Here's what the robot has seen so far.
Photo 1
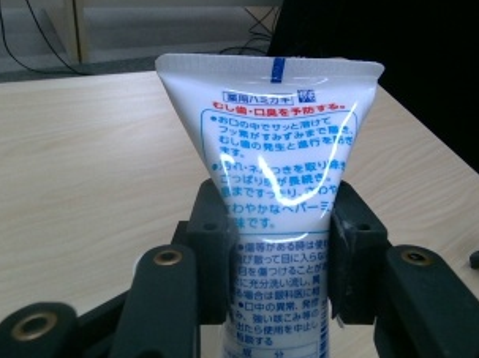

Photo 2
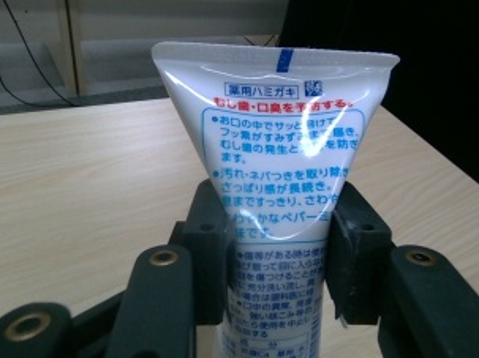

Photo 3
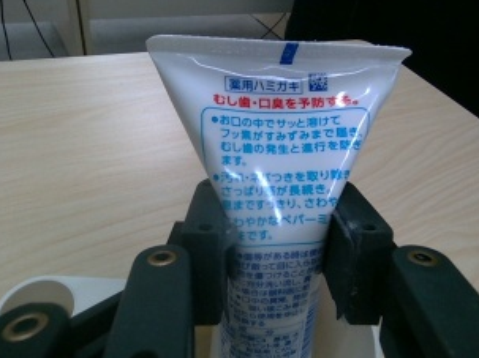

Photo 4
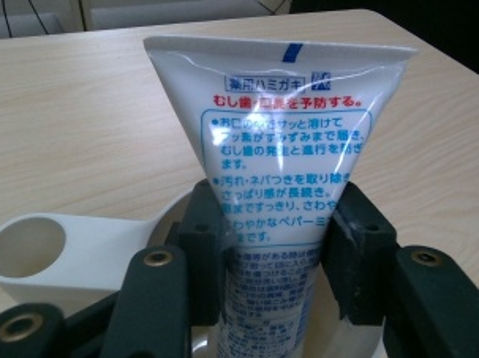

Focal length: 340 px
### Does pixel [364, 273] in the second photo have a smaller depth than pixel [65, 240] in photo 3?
Yes.

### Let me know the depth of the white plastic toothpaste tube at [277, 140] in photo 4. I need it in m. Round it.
About 0.08 m.

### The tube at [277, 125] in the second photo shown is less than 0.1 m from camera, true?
Yes.

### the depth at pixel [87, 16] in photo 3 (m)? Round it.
About 1.27 m.

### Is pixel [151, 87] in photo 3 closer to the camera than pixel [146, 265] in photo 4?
No.

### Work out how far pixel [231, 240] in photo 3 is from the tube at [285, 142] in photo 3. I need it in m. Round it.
About 0.03 m.

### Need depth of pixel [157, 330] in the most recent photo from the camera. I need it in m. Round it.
About 0.05 m.

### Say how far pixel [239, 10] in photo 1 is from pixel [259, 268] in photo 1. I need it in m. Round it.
About 1.90 m.

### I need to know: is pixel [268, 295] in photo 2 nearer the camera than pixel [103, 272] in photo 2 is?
Yes.

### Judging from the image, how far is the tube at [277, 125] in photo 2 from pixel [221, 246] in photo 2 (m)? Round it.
About 0.03 m.

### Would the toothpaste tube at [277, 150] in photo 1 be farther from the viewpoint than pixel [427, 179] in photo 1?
No.

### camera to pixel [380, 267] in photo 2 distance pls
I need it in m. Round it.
About 0.08 m.

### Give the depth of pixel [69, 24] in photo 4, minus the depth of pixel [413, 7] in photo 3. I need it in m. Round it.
0.29 m.

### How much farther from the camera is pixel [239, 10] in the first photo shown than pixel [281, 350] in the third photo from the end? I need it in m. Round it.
1.68 m.

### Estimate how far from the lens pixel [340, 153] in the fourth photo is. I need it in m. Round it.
About 0.08 m.

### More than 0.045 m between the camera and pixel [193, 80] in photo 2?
Yes.

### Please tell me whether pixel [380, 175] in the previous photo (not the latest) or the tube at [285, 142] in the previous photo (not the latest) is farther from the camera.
Pixel [380, 175] in the previous photo (not the latest).

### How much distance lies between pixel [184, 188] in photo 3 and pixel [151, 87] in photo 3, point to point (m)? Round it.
About 0.14 m.

